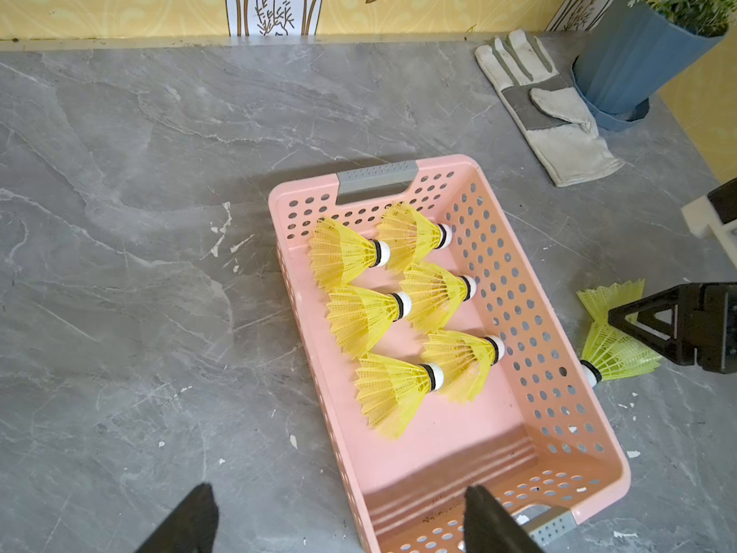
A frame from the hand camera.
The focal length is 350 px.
the pink storage box near (528, 441) approach-axis distance ahead of gripper (centimetres):
19.0
lateral move to align with the pink storage box near (528, 441) (centimetres):
19.2 right
distance from fingertips to the yellow-green shuttlecock near (462, 353) (centimetres):
26.0
